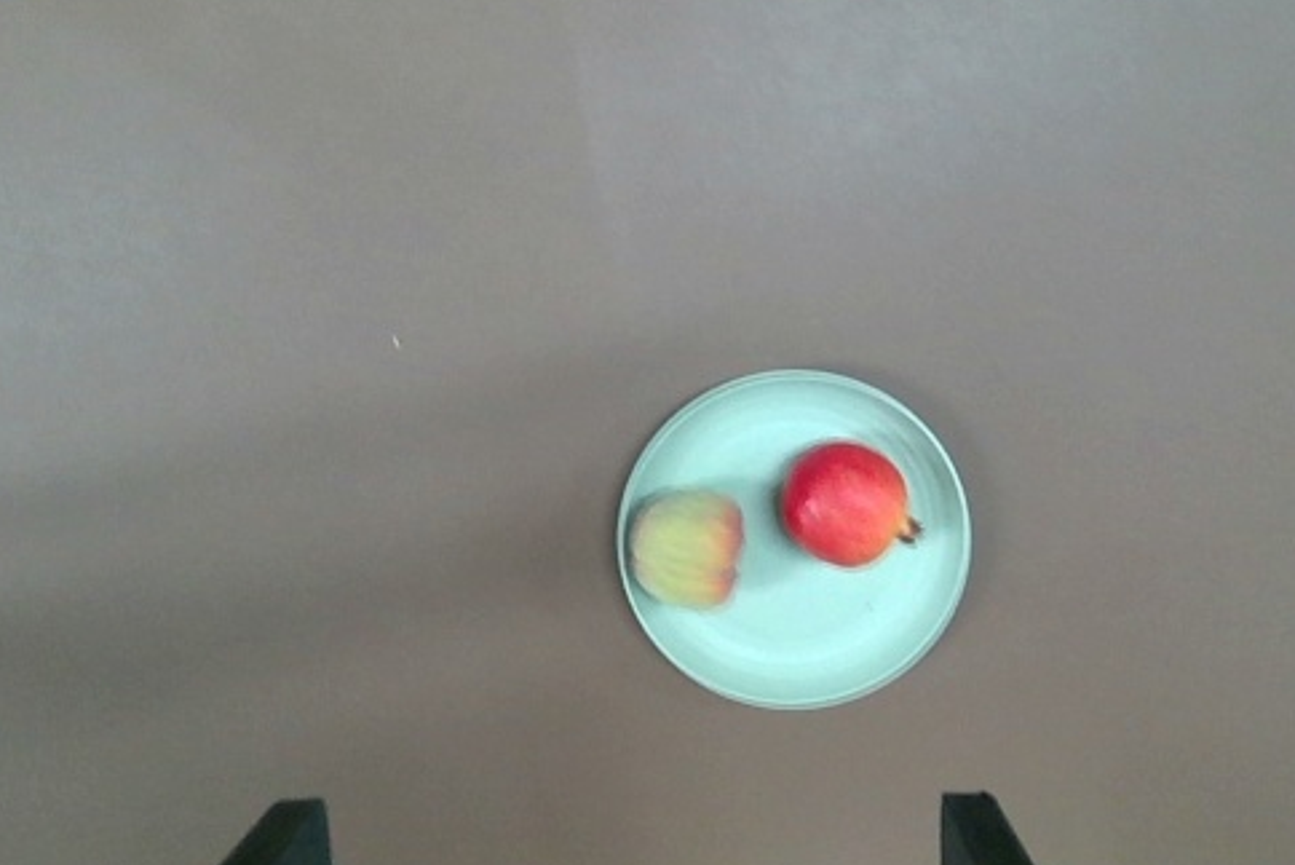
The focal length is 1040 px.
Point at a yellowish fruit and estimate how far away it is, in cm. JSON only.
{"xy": [688, 531], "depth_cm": 61.1}
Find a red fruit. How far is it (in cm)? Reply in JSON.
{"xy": [844, 496], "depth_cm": 60.7}
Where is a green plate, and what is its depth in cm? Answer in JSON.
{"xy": [814, 633], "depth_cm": 69.4}
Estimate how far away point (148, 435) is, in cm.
68.1
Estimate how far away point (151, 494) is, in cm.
69.0
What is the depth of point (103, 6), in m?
0.622
